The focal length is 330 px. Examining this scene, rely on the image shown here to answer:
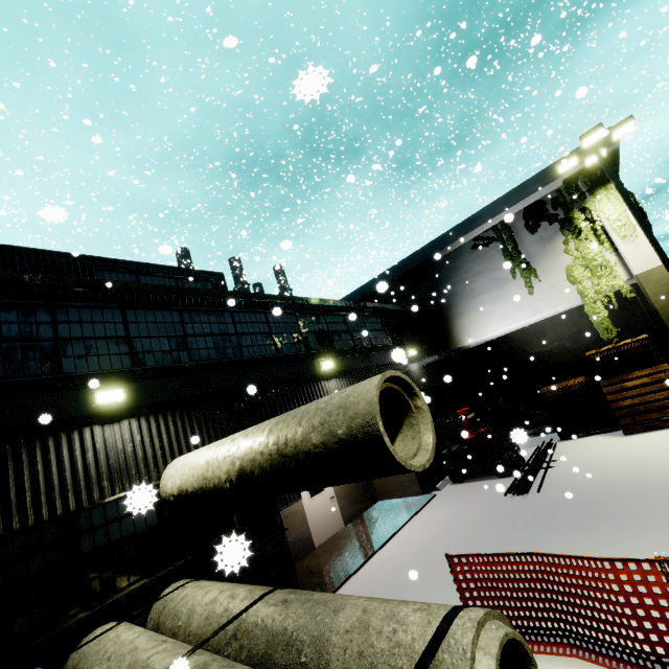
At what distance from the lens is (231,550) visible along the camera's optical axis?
179 centimetres

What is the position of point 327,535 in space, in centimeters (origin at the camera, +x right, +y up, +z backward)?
(-22, -658, -1094)

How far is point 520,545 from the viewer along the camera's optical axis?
689 cm

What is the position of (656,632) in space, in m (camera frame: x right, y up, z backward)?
(3.28, -3.03, -3.40)

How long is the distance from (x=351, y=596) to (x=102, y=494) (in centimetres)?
467

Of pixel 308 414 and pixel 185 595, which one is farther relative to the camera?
pixel 185 595

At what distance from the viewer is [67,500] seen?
5.36 meters

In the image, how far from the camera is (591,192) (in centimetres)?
1398

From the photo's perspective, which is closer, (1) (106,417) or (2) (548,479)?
(1) (106,417)

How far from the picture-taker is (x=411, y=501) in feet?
38.8

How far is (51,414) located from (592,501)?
11.1m

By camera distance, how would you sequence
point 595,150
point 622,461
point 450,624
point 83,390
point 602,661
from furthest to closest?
point 595,150 > point 622,461 > point 83,390 > point 602,661 > point 450,624

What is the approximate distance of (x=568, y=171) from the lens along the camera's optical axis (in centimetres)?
1412

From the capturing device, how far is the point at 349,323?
43.8 feet

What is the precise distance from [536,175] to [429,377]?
10.2 metres

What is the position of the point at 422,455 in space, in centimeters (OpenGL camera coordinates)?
(95, -130, -360)

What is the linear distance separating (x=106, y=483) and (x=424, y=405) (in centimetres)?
564

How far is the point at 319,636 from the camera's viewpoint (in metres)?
3.11

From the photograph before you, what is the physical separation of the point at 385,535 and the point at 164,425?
6850 mm

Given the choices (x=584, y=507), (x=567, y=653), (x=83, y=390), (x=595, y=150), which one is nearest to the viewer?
(x=567, y=653)

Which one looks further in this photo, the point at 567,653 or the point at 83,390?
the point at 83,390

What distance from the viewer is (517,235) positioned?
16.3m

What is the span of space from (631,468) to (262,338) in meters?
10.4
